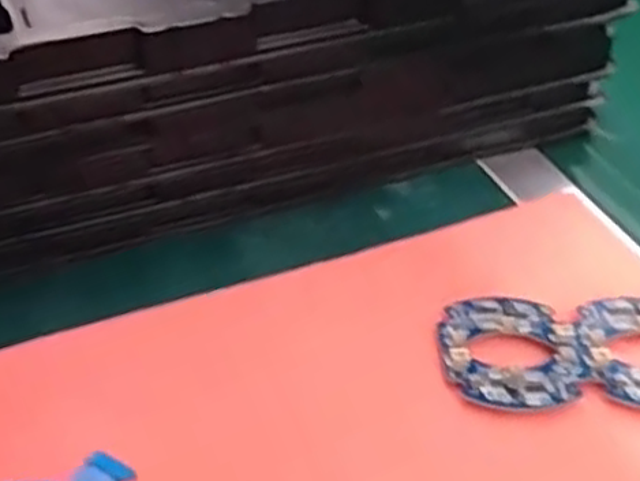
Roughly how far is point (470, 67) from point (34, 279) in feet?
0.89

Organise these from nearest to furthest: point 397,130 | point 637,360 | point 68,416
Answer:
point 68,416
point 637,360
point 397,130

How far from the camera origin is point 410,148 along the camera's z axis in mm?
523

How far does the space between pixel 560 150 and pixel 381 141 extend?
13.7 centimetres

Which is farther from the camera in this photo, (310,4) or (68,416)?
(310,4)

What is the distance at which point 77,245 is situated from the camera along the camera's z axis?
465mm

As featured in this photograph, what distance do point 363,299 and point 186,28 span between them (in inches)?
6.20

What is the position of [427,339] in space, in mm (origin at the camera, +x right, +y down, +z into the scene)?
(51, 47, 421)

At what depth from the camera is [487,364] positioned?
0.41m

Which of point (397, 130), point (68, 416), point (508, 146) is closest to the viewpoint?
point (68, 416)

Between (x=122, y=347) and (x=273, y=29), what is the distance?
6.86 inches

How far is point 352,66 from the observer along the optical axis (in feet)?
1.53

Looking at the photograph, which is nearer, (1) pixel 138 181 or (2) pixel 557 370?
(2) pixel 557 370

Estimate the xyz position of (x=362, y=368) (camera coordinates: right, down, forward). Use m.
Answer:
(0.019, 0.059, 0.404)

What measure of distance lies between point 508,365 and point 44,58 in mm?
260

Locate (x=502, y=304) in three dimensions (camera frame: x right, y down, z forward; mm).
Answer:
(89, 31, 440)

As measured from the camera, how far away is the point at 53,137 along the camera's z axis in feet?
1.36

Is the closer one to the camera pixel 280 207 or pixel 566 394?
pixel 566 394

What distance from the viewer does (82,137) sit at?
422mm

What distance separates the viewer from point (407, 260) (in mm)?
458

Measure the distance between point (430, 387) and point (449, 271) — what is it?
0.230 feet

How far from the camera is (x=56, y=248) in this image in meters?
0.46

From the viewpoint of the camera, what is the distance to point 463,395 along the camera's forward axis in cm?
40.7
